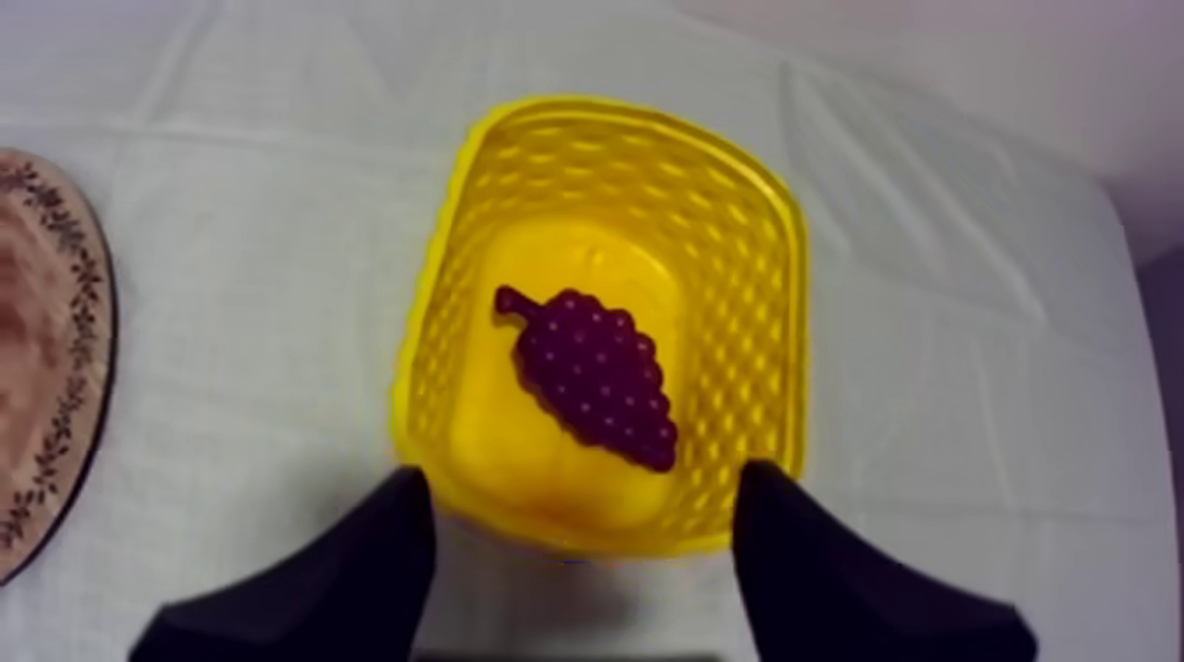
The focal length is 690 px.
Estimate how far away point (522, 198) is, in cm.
36.7
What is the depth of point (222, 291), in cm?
35.7
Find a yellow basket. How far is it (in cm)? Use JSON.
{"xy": [610, 203], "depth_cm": 37.7}
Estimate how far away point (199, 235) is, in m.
0.363
